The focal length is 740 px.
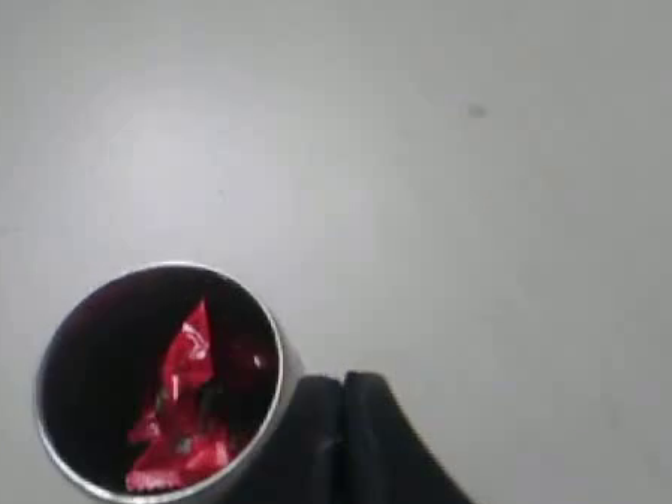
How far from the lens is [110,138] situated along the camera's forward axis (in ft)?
1.08

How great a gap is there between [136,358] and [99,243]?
82mm

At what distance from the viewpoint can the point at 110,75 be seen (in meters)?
0.34

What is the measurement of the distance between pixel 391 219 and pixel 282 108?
2.98 inches

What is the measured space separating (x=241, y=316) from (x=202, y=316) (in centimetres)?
1.3

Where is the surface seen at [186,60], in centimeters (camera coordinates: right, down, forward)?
(-7.1, -9.0, 34.7)

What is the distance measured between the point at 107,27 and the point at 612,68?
0.24 meters

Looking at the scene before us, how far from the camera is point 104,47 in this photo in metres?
0.35

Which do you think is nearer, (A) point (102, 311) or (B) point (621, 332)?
(A) point (102, 311)

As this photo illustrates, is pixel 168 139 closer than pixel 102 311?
No

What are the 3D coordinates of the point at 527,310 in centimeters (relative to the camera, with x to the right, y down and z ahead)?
(7.3, 2.2, 28.3)

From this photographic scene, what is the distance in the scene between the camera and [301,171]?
317 mm

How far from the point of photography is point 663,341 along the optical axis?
275 mm

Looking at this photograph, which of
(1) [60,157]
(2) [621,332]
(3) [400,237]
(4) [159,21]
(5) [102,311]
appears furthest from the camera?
(4) [159,21]

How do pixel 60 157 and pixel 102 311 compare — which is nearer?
pixel 102 311

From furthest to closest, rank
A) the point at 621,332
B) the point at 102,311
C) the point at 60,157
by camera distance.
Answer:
the point at 60,157 → the point at 621,332 → the point at 102,311

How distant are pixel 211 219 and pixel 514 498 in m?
0.16

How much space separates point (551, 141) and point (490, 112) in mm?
30

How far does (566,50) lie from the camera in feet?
1.12

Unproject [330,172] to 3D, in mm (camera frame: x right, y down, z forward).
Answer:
(-3, -34, 316)

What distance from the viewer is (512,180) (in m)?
0.31

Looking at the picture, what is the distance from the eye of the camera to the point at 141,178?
1.042ft

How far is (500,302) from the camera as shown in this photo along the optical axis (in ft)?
0.93
